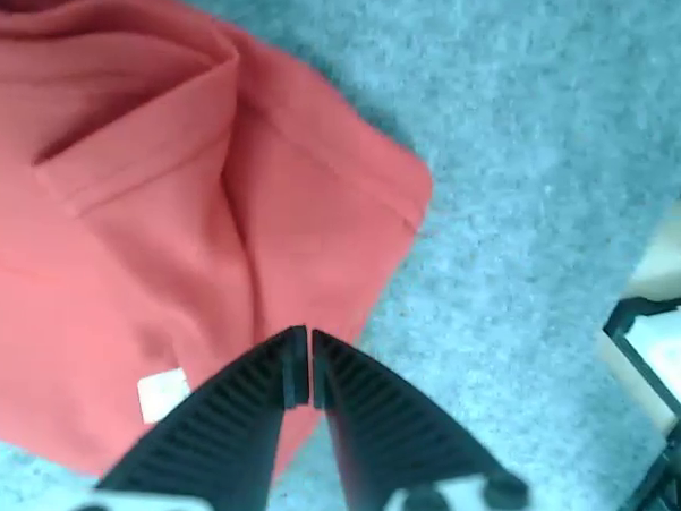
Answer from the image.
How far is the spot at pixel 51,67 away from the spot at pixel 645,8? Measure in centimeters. 16.9 centimeters
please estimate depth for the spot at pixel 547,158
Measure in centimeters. 16.9 centimeters
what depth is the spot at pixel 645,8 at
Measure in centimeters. 15.2 centimeters
